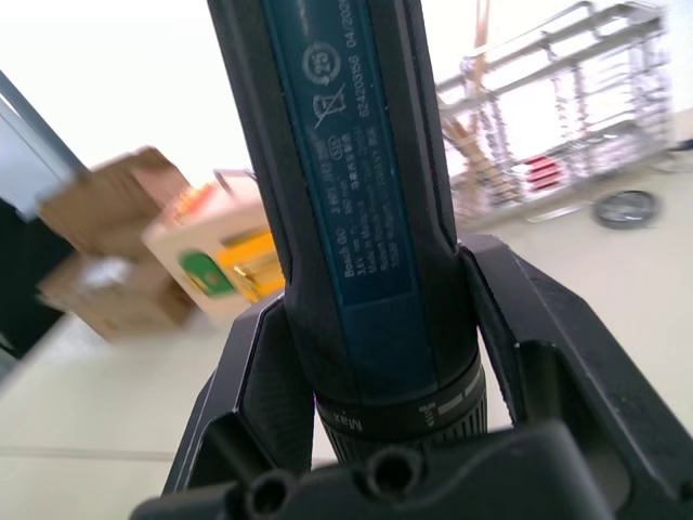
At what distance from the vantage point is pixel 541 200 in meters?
0.388

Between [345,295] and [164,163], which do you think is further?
[164,163]

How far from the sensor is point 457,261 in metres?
0.076

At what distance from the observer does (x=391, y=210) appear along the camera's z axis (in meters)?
0.066

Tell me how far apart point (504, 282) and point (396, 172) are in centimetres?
2.4

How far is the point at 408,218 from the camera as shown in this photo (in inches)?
2.66

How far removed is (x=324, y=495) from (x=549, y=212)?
1.308ft

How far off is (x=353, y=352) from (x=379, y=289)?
0.013 meters

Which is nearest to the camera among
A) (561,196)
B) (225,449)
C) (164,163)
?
(225,449)

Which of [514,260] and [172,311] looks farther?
[172,311]

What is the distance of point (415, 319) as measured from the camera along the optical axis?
0.240 feet

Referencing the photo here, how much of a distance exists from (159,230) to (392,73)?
428 millimetres

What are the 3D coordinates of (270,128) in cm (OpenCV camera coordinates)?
(-1.2, -1.9, 6.4)

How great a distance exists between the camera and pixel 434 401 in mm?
80

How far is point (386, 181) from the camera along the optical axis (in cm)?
6.5

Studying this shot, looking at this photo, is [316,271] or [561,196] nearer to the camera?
[316,271]

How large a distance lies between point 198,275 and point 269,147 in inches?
16.06

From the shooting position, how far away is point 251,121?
0.066m

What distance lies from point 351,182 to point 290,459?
1.76 inches

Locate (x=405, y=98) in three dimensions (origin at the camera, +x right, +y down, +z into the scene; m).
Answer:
(0.009, -0.024, 0.064)

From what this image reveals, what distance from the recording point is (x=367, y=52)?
6.0 cm

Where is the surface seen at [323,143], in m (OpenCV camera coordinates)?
(-0.003, -0.017, 0.063)

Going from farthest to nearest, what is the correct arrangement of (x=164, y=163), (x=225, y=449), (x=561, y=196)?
1. (x=164, y=163)
2. (x=561, y=196)
3. (x=225, y=449)
